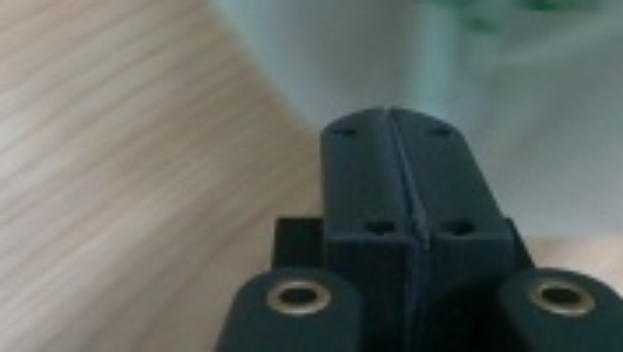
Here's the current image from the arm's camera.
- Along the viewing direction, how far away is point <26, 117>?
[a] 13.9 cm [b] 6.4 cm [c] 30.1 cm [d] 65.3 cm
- a
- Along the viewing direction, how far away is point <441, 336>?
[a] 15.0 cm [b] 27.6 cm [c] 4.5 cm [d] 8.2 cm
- d
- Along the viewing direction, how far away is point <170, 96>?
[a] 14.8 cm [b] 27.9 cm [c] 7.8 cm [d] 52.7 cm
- a
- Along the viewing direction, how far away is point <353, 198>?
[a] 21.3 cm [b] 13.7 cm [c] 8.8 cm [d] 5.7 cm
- c
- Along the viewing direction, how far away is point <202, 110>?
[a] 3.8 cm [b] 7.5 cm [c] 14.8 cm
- c
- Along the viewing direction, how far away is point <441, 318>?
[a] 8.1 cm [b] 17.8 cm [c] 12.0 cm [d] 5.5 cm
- a
